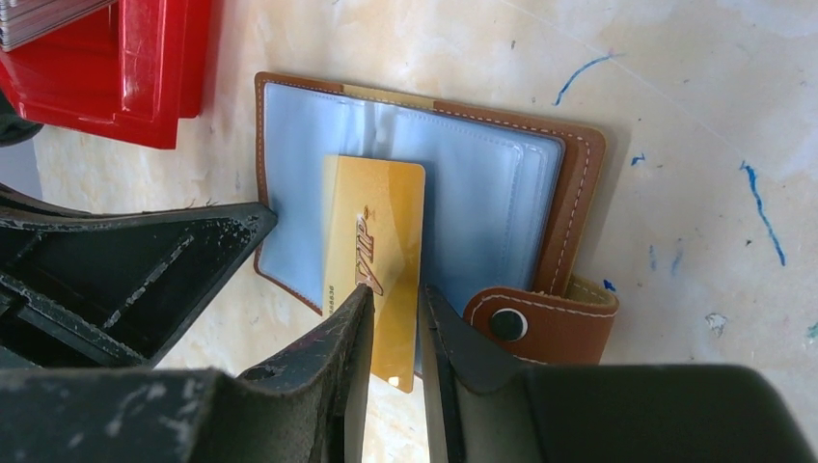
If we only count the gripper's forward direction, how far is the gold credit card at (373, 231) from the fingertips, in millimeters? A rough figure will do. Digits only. 20
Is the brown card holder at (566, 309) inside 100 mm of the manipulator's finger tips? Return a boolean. True
